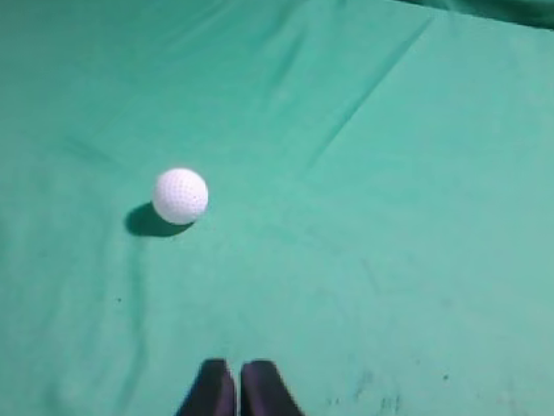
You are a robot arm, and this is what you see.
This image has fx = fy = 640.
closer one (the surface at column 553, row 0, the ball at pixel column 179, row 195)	The ball at pixel column 179, row 195
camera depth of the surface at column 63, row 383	37.1 centimetres
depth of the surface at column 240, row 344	38.6 centimetres
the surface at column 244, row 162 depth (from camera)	51.0 centimetres
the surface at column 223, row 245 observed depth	44.5 centimetres
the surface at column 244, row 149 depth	52.2 centimetres
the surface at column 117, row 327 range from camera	39.8 centimetres
